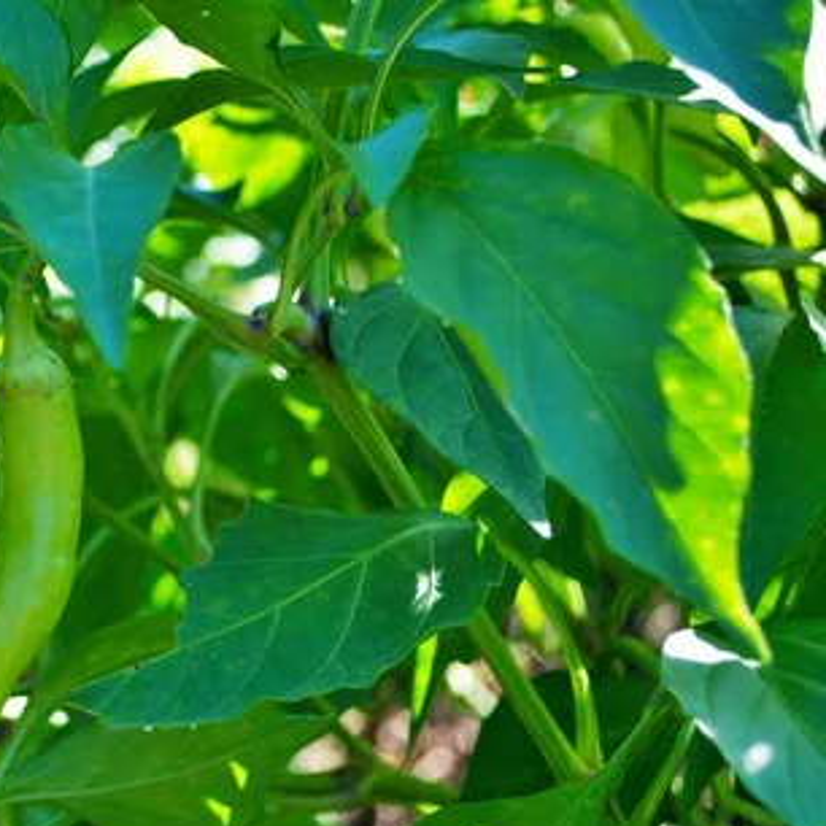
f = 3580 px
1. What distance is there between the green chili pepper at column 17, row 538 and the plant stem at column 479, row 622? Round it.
about 12 centimeters
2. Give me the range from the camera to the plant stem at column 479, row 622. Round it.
about 86 centimeters
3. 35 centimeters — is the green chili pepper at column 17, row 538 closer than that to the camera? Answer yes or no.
no
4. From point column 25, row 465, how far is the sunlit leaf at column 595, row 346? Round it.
about 16 centimeters
